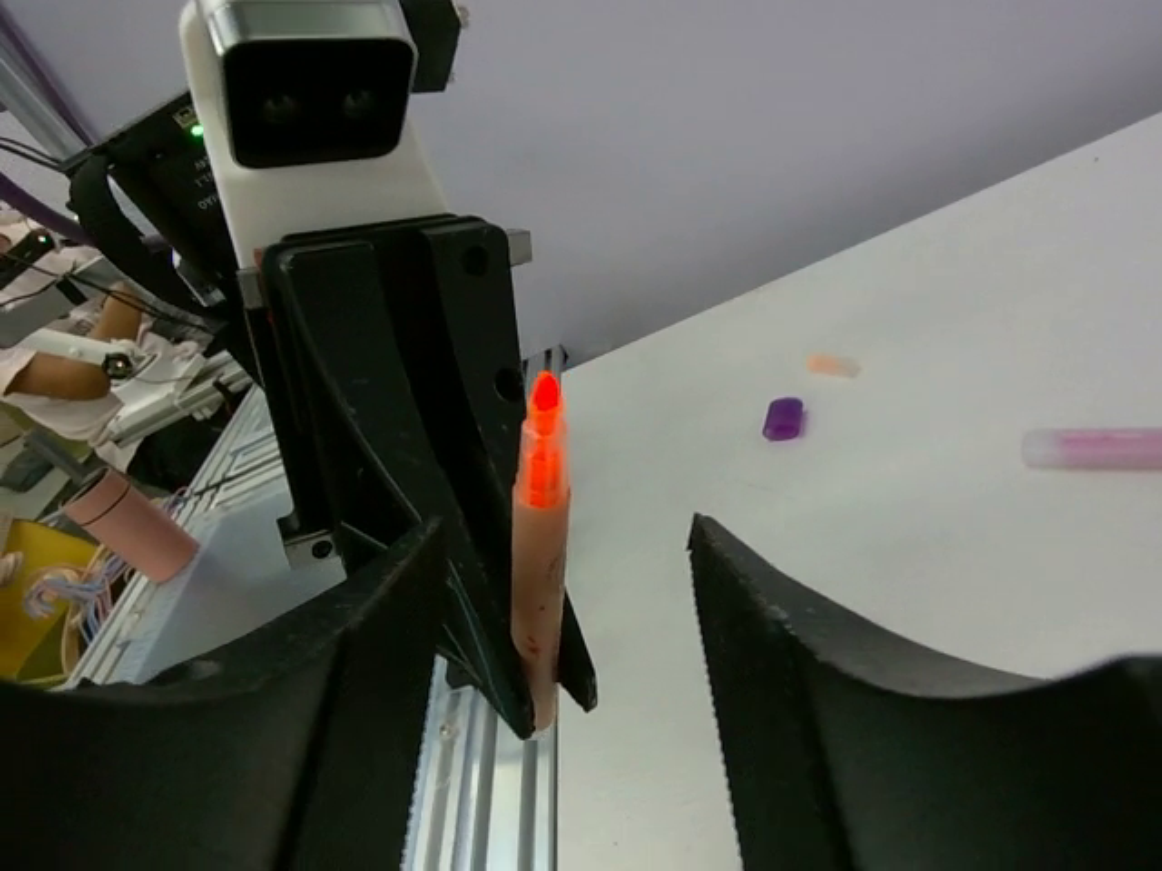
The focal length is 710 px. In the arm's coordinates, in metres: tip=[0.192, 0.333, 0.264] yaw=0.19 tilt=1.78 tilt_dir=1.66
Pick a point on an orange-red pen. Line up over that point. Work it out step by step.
Orange-red pen: pixel (541, 472)
Where the gripper would land: (568, 536)
Offset right in the image ≈ 0.006 m, after correcting for the viewing angle (in raw pixels, the point is left of the landing spot)
Offset up in the image ≈ -0.007 m, after correcting for the viewing angle (in raw pixels, the point is above the landing spot)
Image right, in the arm's axes = (cos(yaw), sin(yaw)) = (cos(0.19), sin(0.19)) = (0.982, 0.189)
Image up, in the arm's axes = (-sin(yaw), cos(yaw)) = (-0.189, 0.982)
Move = offset right × image right + offset up × image up = 0.006 × (0.982, 0.189) + (-0.007) × (-0.189, 0.982) = (0.007, -0.006) m
Target = tip + move = (0.192, 0.333) + (0.007, -0.006) = (0.199, 0.327) m
Length of the move = √(0.007² + (-0.006)²) = 0.009 m
Lined up already (within 0.02 m)? 0.009 < 0.02, so yes
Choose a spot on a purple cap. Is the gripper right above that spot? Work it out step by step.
Purple cap: pixel (785, 416)
Where the gripper would land: (568, 536)
Offset right in the image ≈ 0.061 m
Offset up in the image ≈ 0.317 m
Image right, in the arm's axes = (cos(yaw), sin(yaw)) = (cos(0.19), sin(0.19)) = (0.982, 0.189)
Image up, in the arm's axes = (-sin(yaw), cos(yaw)) = (-0.189, 0.982)
Move = offset right × image right + offset up × image up = 0.061 × (0.982, 0.189) + 0.317 × (-0.189, 0.982) = (0.000, 0.323) m
Target = tip + move = (0.192, 0.333) + (0.000, 0.323) = (0.192, 0.656) m
Length of the move = √(0.000² + 0.323²) = 0.323 m
Lined up (within 0.02 m)? 0.323 ≥ 0.02, so no
